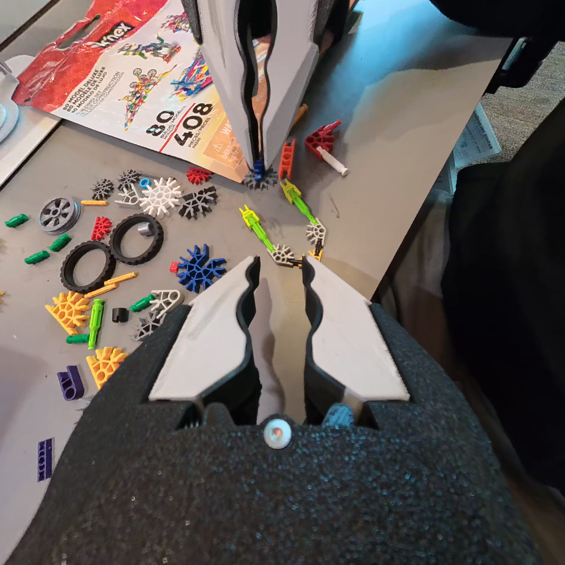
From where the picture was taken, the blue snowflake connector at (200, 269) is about 176 millimeters away.
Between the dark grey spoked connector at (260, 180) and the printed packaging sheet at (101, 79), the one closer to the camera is the dark grey spoked connector.
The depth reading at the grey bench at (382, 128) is 197 millimeters.
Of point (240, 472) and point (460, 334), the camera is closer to point (240, 472).
